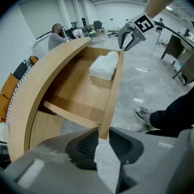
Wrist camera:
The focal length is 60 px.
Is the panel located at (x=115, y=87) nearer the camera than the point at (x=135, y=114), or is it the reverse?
The panel located at (x=115, y=87) is nearer.

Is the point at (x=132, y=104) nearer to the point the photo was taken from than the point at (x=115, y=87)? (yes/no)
no

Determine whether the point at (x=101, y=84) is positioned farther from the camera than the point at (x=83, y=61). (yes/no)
no

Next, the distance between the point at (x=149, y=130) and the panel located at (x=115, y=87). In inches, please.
Around 21.7 inches.

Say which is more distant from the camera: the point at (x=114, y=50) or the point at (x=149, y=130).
the point at (x=149, y=130)

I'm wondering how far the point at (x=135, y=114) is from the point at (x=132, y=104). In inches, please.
approx 3.5 inches

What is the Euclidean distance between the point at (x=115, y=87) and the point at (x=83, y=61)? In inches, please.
It comes to 8.8 inches.

